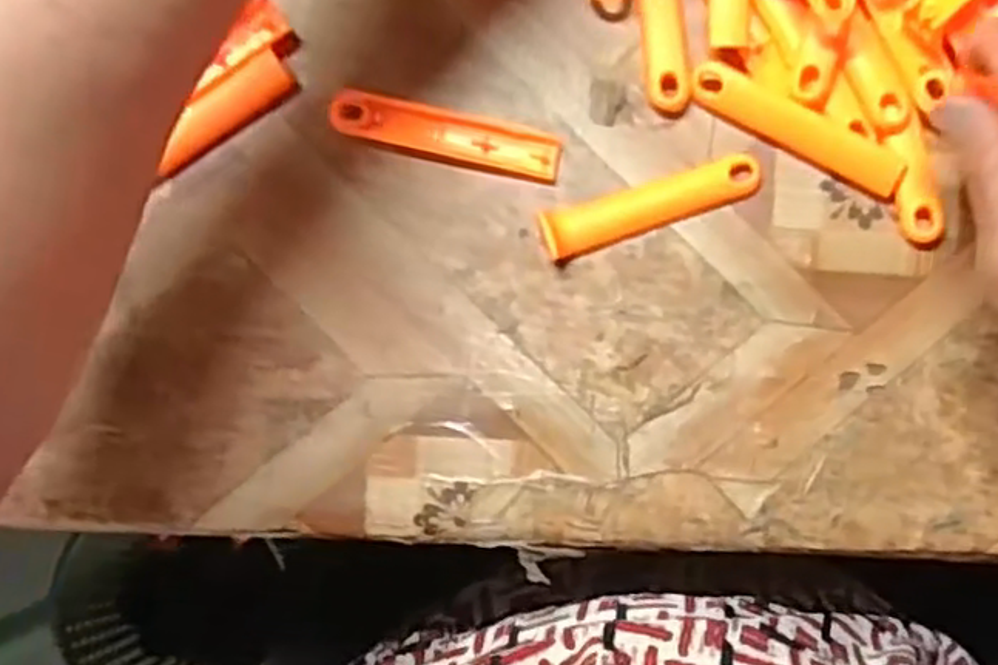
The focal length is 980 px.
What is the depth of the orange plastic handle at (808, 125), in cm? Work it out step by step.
Opposite edges: (692, 77), (900, 184)
Physical size ≈ 7.7 cm
Size in pixels = sqrt((900 - 692)^2 + (184 - 77)^2) = 234 px
Depth = focal length * physical size / size in pixels = 980 * 7.7 / 234 = 32.2 cm
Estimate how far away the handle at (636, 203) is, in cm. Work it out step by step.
Opposite edges: (541, 241), (759, 168)
Physical size ≈ 7.7 cm
Size in pixels = sqrt((759 - 541)^2 + (241 - 168)^2) = 230 px
Depth = focal length * physical size / size in pixels = 980 * 7.7 / 230 = 32.8 cm
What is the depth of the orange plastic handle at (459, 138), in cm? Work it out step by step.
Opposite edges: (329, 112), (560, 161)
Physical size ≈ 7.9 cm
Size in pixels = sqrt((560 - 329)^2 + (161 - 112)^2) = 236 px
Depth = focal length * physical size / size in pixels = 980 * 7.9 / 236 = 32.8 cm
